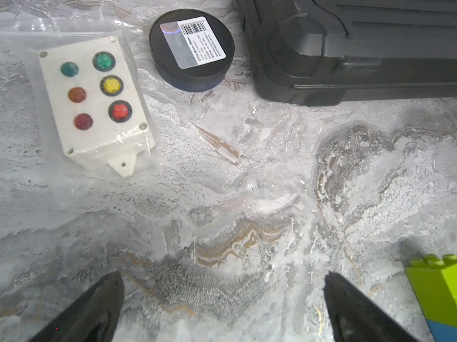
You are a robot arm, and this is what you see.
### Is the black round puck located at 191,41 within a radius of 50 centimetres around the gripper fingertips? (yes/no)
yes

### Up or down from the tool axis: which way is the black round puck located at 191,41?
up

